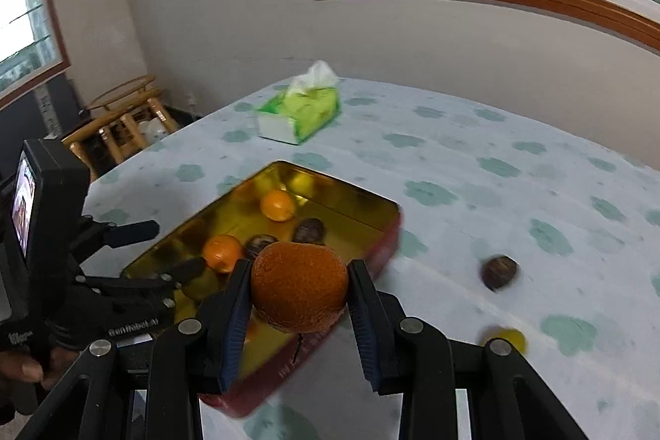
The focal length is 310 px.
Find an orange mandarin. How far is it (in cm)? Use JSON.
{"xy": [299, 287], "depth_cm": 10.1}
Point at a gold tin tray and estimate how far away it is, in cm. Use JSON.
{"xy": [352, 200], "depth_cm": 32.3}
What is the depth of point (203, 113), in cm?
201.6
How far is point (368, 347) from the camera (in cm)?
7.4
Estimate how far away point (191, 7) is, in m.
1.455
